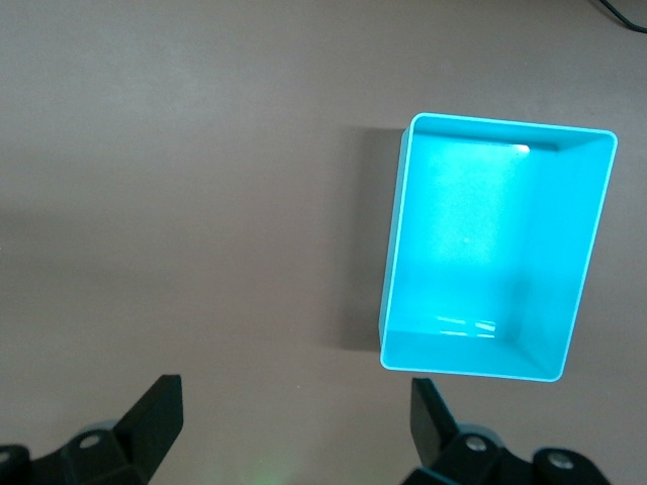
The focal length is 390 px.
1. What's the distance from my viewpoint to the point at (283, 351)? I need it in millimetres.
Depth: 610 millimetres.
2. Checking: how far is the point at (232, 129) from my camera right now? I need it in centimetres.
About 54.1 centimetres.
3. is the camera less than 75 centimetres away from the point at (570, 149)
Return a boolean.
true
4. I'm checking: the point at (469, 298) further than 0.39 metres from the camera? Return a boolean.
true
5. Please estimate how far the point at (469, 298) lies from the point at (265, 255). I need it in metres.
It's about 0.314 metres.
